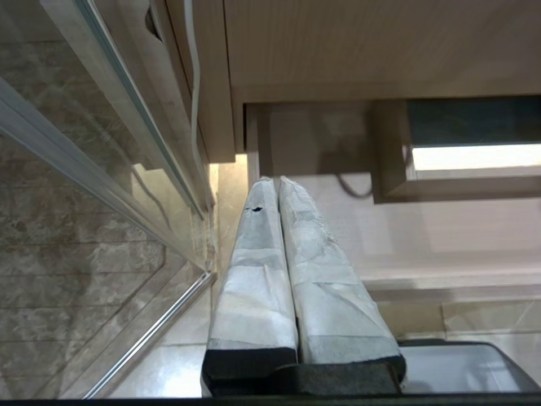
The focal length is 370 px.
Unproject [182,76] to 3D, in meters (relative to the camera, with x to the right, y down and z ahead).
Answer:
(-0.111, -0.158, 0.454)

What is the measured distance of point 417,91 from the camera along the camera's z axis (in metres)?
0.591

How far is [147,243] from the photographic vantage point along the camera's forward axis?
2.944ft

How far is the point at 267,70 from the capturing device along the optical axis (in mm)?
496

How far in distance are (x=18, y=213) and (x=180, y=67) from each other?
74.0 centimetres

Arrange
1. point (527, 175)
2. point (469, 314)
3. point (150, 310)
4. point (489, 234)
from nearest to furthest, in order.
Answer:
point (527, 175), point (489, 234), point (150, 310), point (469, 314)

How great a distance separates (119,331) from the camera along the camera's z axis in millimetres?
841

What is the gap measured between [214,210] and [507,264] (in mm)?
653

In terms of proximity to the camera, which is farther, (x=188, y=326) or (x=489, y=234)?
(x=188, y=326)

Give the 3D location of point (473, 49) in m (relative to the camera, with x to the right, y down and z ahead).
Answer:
(0.257, -0.196, 0.490)

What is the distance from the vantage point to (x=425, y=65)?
20.38 inches

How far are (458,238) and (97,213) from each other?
832 mm

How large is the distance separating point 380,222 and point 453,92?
0.260 metres

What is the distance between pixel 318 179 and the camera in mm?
740

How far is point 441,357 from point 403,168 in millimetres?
357

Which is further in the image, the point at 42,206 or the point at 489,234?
the point at 42,206

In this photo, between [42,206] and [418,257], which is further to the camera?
[42,206]

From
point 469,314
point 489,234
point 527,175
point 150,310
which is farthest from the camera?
point 469,314

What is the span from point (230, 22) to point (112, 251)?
0.686m

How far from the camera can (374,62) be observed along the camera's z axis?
500 millimetres

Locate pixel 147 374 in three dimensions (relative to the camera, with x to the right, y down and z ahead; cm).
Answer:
(-29.2, 40.8, 83.9)

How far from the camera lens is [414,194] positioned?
0.743 meters

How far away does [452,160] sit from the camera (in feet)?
2.646
